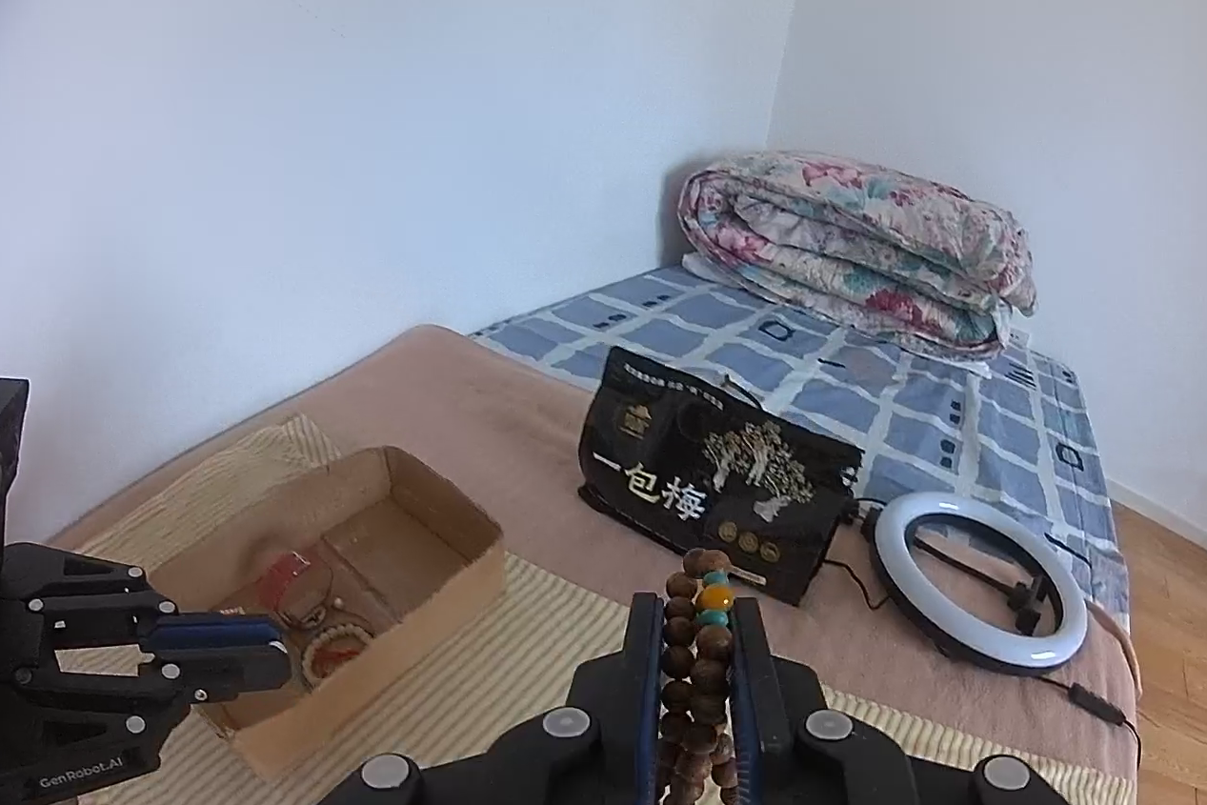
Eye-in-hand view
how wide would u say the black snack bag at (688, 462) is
14.3 cm.
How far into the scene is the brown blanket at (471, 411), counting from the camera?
65.0 cm.
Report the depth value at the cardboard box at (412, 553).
44.9 cm.
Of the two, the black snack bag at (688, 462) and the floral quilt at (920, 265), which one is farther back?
The floral quilt.
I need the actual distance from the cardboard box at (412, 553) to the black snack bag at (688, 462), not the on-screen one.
24.7 cm.
